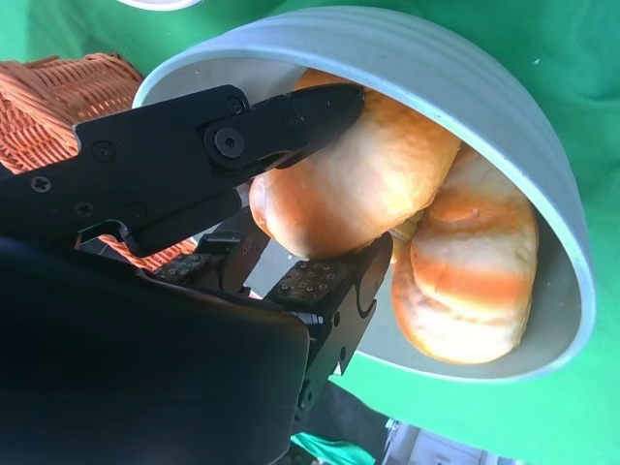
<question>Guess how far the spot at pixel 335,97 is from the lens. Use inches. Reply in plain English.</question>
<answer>From where the picture was taken, the spot at pixel 335,97 is about 3.9 inches away.</answer>
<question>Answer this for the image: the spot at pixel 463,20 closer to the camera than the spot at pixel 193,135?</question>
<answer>No.</answer>
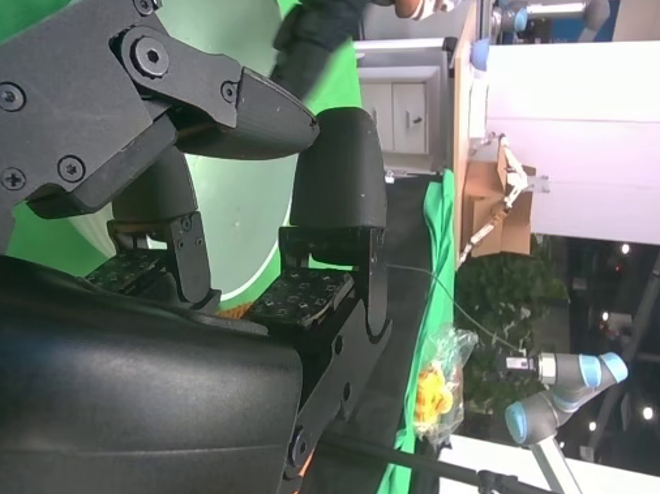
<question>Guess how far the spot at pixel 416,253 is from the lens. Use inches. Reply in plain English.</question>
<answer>From where the picture was taken, the spot at pixel 416,253 is about 49.9 inches away.</answer>
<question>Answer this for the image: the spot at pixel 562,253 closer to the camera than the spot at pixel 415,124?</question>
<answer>No.</answer>
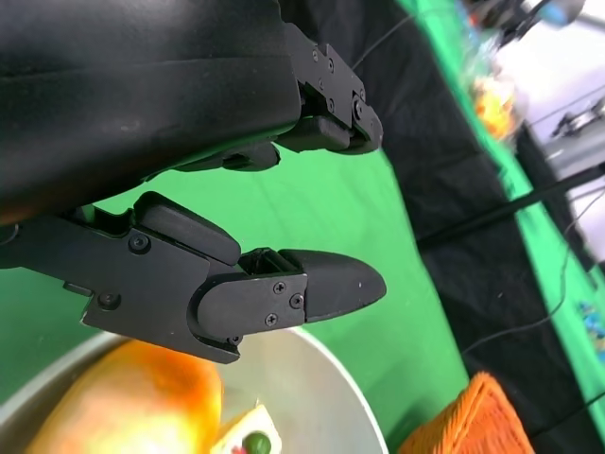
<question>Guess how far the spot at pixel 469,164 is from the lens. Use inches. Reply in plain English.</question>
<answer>From where the picture was taken, the spot at pixel 469,164 is about 30.9 inches away.</answer>
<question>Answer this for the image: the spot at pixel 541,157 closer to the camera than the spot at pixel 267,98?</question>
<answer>No.</answer>
